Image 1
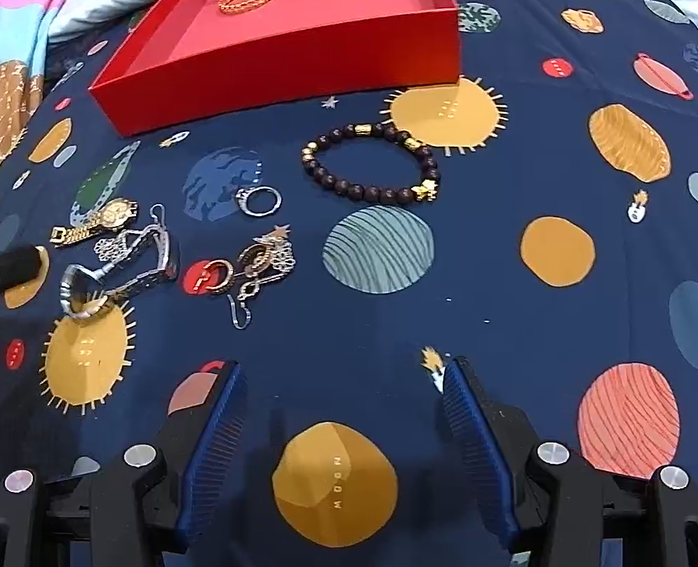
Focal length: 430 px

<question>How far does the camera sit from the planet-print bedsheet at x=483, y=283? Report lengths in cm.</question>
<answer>17.5 centimeters</answer>
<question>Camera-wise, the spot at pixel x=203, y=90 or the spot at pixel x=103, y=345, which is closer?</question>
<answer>the spot at pixel x=103, y=345</answer>
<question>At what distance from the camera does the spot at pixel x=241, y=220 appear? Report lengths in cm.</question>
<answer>21.6 centimeters</answer>
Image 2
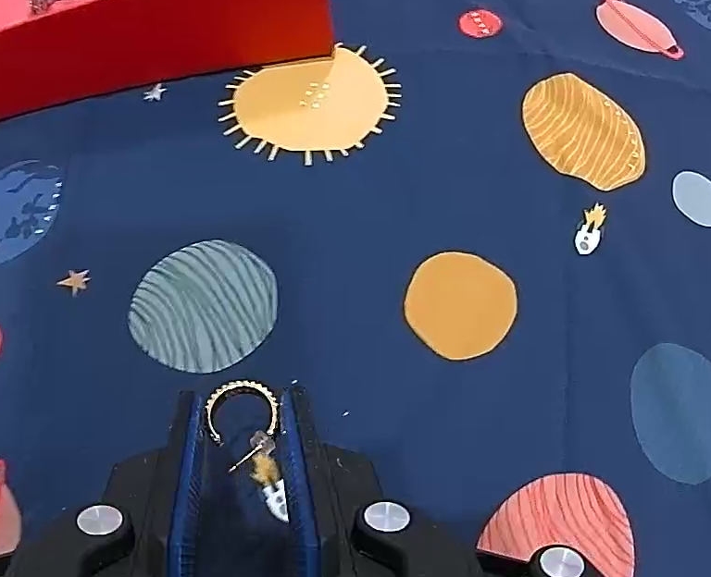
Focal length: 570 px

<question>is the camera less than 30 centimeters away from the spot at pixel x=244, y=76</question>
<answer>yes</answer>
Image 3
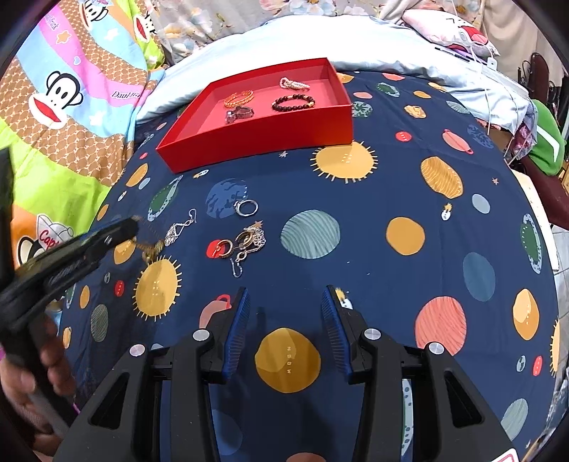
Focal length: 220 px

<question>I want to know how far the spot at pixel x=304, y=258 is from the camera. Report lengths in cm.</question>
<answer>17.3 centimeters</answer>
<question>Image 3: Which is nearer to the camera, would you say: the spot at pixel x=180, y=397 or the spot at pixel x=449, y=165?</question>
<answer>the spot at pixel x=180, y=397</answer>
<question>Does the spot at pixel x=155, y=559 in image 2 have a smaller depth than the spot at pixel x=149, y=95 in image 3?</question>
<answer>yes</answer>
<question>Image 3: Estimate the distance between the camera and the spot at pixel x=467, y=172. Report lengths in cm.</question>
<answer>17.7 centimeters</answer>
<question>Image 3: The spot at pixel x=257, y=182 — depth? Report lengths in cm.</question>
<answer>22.6 centimeters</answer>
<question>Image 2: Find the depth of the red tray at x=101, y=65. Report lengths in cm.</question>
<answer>21.4 centimeters</answer>
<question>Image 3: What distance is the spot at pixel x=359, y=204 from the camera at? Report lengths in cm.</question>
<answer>18.6 centimeters</answer>
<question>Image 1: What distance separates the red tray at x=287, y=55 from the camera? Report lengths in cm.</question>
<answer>22.0 centimeters</answer>
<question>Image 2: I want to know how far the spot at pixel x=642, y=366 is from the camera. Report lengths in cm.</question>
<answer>15.8 centimeters</answer>
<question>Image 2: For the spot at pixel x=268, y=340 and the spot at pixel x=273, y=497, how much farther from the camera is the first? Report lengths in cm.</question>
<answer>2.3 centimeters</answer>
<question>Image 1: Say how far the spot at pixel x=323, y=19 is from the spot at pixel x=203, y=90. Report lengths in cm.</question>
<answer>13.2 centimeters</answer>
